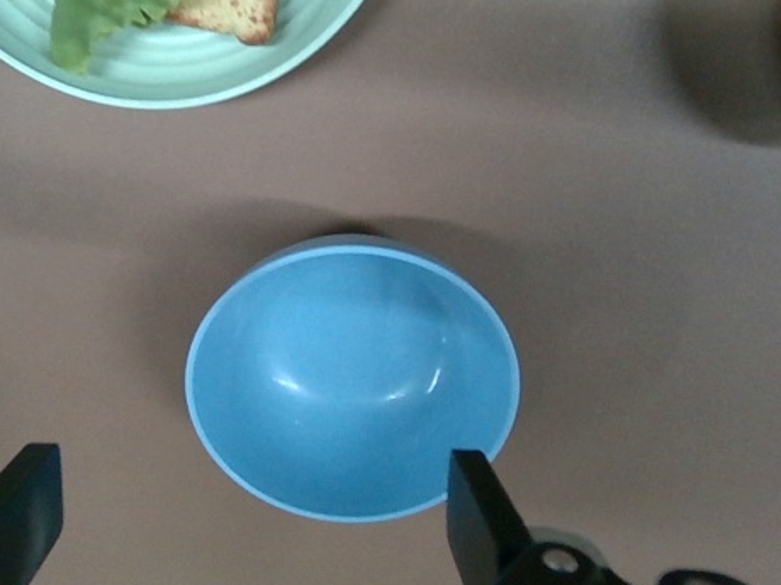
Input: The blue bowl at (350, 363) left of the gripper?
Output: No
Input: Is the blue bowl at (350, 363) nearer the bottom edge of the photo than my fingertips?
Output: No
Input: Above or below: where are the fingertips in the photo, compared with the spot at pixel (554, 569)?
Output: Above
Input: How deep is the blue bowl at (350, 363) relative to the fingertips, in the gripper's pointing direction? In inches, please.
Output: 6.1 in
